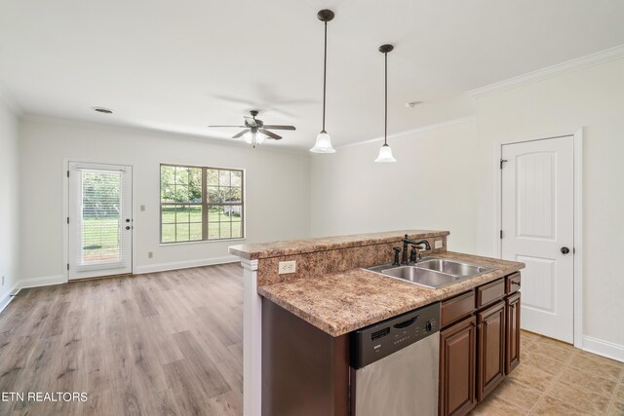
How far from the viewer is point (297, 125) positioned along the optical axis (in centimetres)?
500

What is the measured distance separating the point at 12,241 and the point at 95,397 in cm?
357

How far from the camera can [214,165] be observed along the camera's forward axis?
6.33m

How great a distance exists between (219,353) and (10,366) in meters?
1.70

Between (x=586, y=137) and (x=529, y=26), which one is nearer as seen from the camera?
(x=529, y=26)

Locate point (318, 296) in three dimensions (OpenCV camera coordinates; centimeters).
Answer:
(3, 46, 148)

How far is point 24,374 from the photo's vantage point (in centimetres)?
231

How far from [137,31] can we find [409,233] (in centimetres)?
289

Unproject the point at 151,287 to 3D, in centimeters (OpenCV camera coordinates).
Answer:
(-262, 131, 467)

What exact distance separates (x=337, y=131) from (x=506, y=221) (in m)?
3.20

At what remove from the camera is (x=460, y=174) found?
4.57 meters

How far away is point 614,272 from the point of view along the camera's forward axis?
2574 millimetres

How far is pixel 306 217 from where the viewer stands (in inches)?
311

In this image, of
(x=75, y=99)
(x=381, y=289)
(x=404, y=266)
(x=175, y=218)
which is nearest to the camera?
(x=381, y=289)

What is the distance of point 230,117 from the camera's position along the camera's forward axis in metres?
4.54

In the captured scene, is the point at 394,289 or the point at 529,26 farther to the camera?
the point at 529,26

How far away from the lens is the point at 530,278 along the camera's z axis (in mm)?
3076

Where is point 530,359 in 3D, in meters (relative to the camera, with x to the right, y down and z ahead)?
(1.96, 1.36, 2.55)

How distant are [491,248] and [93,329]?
15.1 ft

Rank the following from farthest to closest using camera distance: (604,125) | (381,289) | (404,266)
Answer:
(604,125), (404,266), (381,289)

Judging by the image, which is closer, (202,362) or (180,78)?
(202,362)

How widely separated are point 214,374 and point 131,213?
4186 mm

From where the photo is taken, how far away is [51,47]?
2.53m
